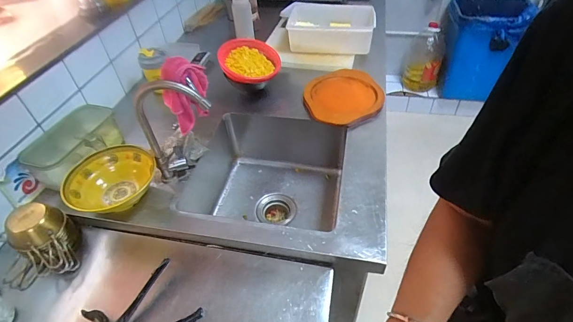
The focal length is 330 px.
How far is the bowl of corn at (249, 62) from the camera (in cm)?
99.9
